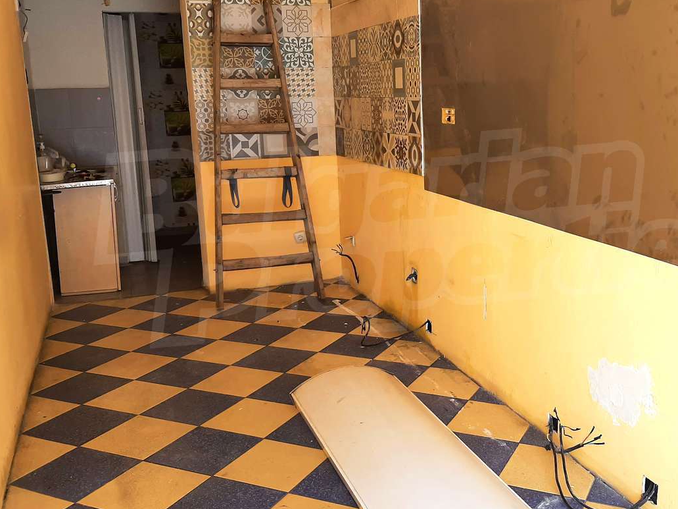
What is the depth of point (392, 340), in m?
3.782
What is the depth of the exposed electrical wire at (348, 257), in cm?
488.8
